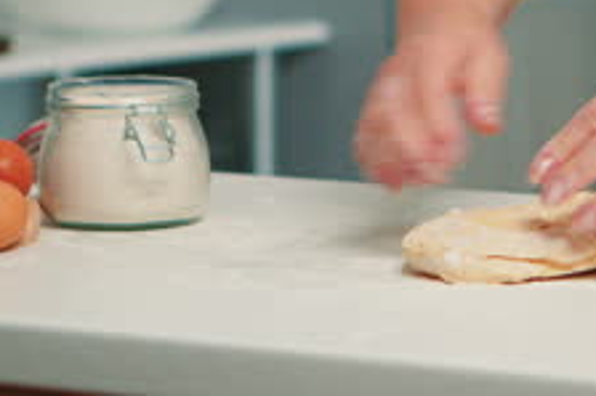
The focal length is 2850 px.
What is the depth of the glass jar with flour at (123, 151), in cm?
205.5
